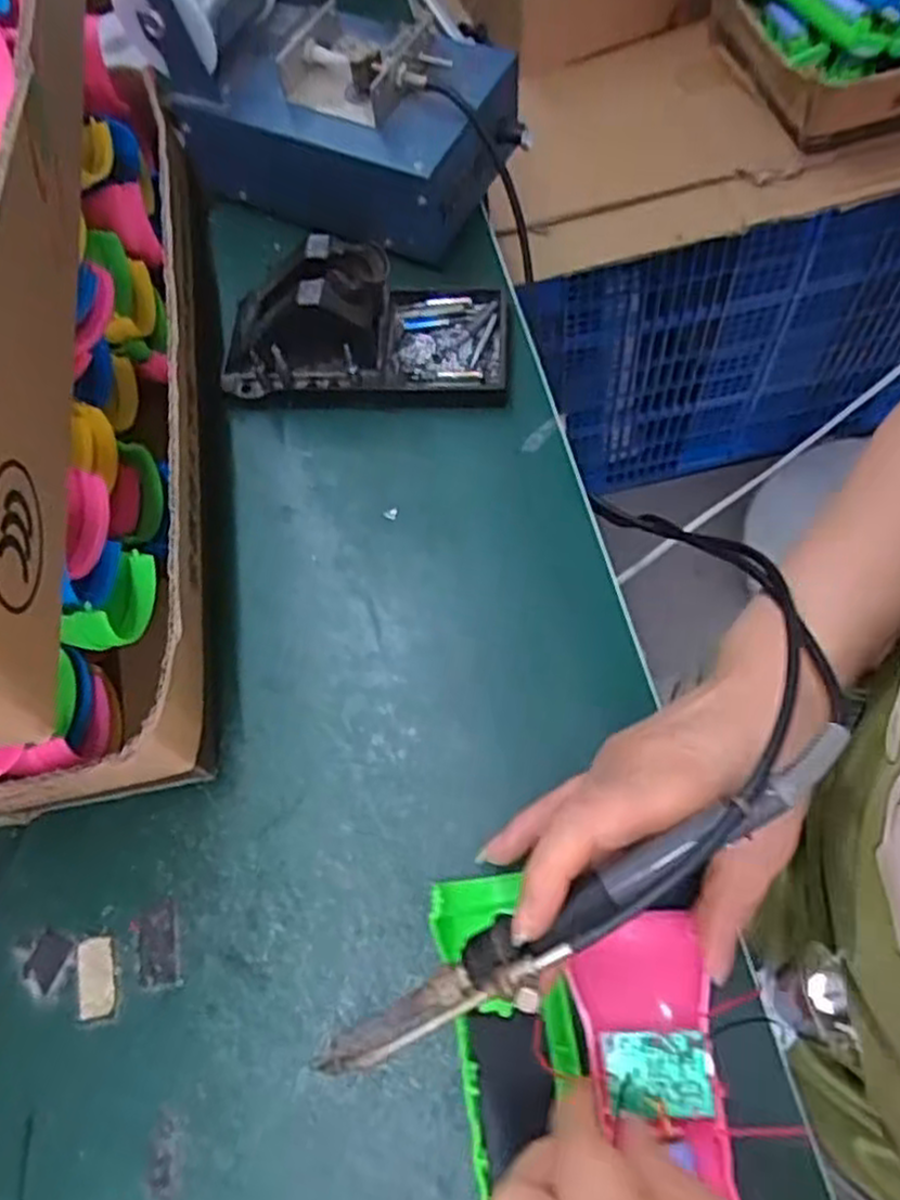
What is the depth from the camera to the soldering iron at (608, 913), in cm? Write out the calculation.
Edge pixels: (319, 1069), (844, 750)
Physical span across the view ≈ 19.6 cm
Span in the image = sqrt((844 - 319)^2 + (1069 - 750)^2) = 614 px
Focal length ≈ 810 px
Depth = focal length * physical span / span in the image = 810 * 19.6 / 614 = 25.9 cm
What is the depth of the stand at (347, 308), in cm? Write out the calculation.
Edge pixels: (234, 322), (509, 322)
Physical span across the view ≈ 15.0 cm
Span in the image = 509 - 234 = 275 px
Depth = focal length * physical span / span in the image = 810 * 15.0 / 275 = 44.2 cm
